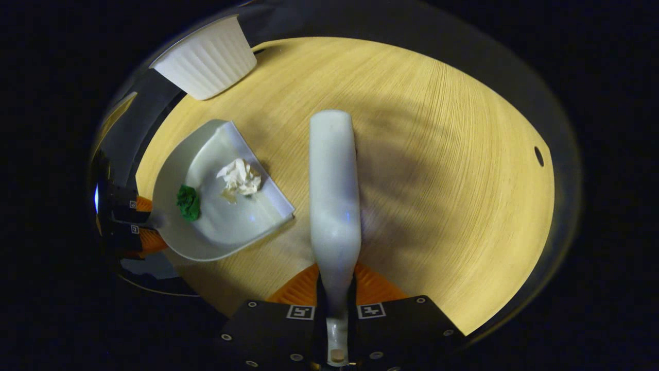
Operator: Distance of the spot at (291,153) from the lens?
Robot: 7.5 inches.
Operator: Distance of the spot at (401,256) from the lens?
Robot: 5.9 inches.
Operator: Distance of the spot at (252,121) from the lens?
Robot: 8.2 inches.
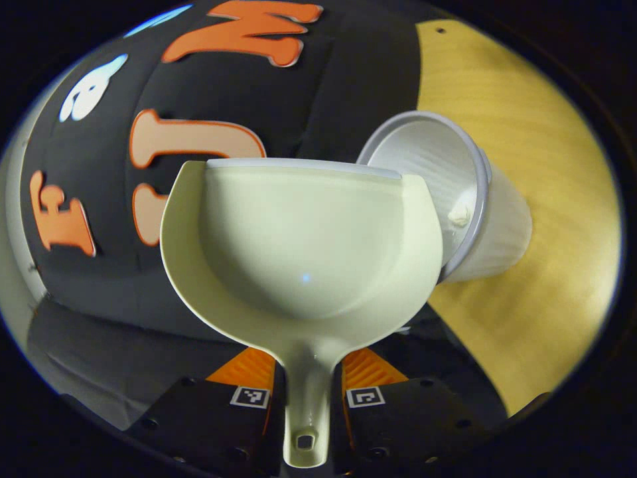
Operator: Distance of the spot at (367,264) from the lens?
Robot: 6.5 inches.
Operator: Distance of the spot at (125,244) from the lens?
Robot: 14.7 inches.
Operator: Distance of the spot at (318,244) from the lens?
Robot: 6.4 inches.
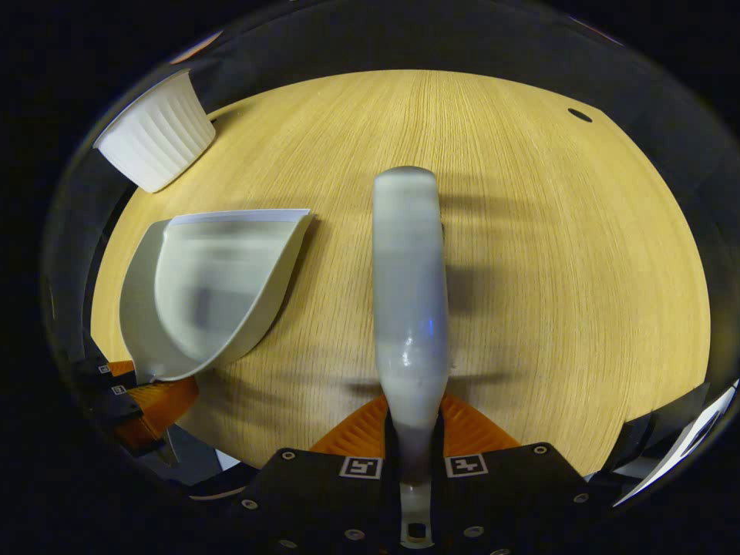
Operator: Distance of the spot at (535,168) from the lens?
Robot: 7.2 inches.
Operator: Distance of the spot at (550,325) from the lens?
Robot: 5.7 inches.
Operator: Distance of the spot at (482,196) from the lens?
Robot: 7.2 inches.
